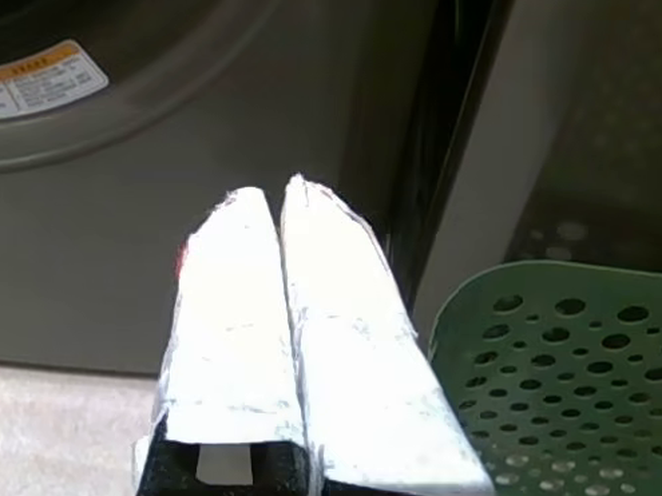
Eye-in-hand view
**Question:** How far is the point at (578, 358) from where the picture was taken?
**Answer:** 61.4 centimetres

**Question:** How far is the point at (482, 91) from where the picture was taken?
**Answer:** 52.7 centimetres

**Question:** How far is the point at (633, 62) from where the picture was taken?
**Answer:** 47.2 centimetres

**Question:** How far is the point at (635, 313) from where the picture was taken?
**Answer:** 58.2 centimetres

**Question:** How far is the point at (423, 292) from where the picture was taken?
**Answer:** 67.9 centimetres

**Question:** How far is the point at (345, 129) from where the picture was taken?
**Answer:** 54.3 centimetres

